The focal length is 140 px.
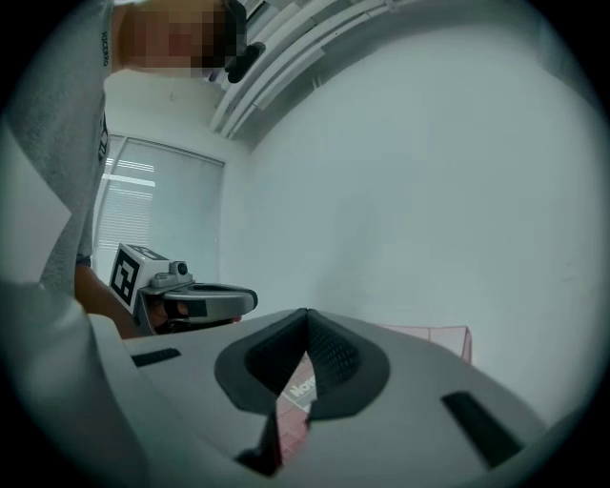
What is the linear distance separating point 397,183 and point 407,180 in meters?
0.04

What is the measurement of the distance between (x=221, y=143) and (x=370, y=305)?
1.81m

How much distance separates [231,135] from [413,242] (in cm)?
180.1

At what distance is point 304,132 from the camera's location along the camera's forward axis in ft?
2.83

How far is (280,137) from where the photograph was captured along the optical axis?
1051 millimetres

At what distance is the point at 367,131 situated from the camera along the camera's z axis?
570mm

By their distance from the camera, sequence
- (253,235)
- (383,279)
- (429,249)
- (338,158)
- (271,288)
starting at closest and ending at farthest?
(429,249) < (383,279) < (338,158) < (271,288) < (253,235)

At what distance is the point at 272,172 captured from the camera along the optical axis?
1.07 metres

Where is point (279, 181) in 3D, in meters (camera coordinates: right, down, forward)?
(-0.183, -0.431, 0.992)

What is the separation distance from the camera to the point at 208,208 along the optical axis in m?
1.10

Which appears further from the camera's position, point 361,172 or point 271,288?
point 271,288

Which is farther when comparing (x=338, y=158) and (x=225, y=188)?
(x=225, y=188)

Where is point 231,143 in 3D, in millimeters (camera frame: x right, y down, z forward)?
(-784, -1036, 1261)

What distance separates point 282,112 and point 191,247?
1453 millimetres

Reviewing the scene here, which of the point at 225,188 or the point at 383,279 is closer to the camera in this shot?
the point at 383,279

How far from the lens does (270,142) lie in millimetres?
1150

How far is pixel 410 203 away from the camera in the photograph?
46.9 cm

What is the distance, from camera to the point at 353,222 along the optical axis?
2.036 feet

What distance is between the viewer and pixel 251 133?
1.44 metres

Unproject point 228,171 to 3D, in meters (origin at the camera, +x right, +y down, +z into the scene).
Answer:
(-0.755, -0.688, 1.241)

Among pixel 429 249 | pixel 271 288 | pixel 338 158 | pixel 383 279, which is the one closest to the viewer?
pixel 429 249

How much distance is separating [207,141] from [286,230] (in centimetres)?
124.1

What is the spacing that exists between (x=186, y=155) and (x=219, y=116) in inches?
19.39
